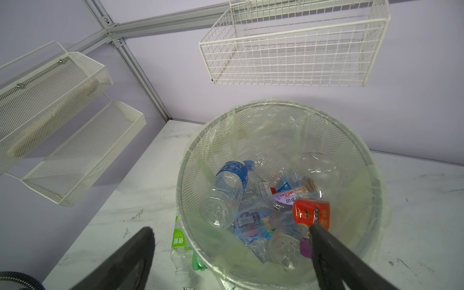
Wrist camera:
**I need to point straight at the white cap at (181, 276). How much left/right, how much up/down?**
left 12.0cm / down 39.1cm

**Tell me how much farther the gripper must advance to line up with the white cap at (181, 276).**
16.5cm

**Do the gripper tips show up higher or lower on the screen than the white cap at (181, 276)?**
higher

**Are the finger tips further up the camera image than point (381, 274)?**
yes

